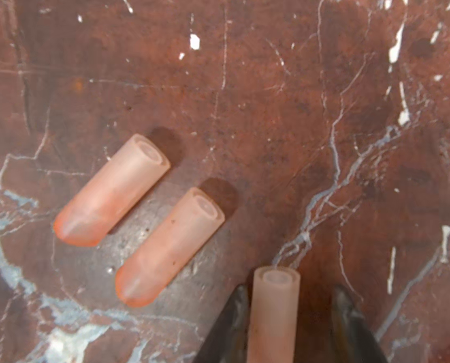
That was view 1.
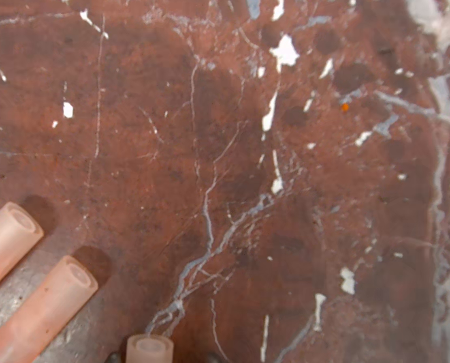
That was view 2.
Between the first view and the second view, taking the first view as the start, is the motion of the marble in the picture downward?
Yes

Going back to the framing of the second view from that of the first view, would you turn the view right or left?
Right

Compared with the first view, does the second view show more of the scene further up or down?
Up

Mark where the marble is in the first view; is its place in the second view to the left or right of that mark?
Left

